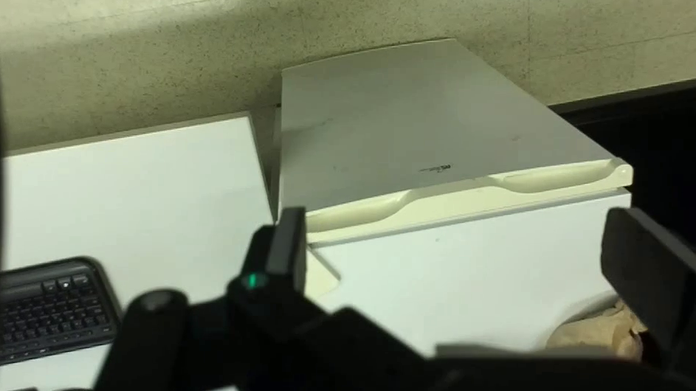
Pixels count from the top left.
Q: I'd like the distance from the camera to the spot at (655,52). No need to be exact.
A: 1459 millimetres
Q: Is distance camera to the spot at (662,33) smaller than 700 millimetres? Return a boolean.
A: false
Q: how far apart the spot at (300,269) and the spot at (85,84)
No need to be exact.
A: 1444 millimetres
Q: Estimate, in the real 3D scene, the distance from the spot at (311,157) to the spot at (655,52). No need to be exact.
A: 1131 millimetres
